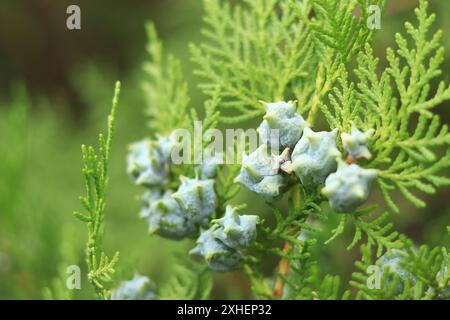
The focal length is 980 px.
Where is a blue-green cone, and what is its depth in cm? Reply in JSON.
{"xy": [226, 240], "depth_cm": 26.0}
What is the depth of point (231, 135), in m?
0.278
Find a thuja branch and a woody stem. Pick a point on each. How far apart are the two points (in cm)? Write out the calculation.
Thuja branch: at (98, 206), depth ≈ 25.6 cm
Woody stem: at (286, 249), depth ≈ 27.1 cm
Difference across the image ≈ 5.2 cm
Depth difference = 27.1 − 25.6 = 1.5 cm
Total distance = √(difference across the image² + depth difference²) = √(5.2² + 1.5²) = 5.4 cm
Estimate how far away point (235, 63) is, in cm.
29.5
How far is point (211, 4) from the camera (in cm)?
30.9
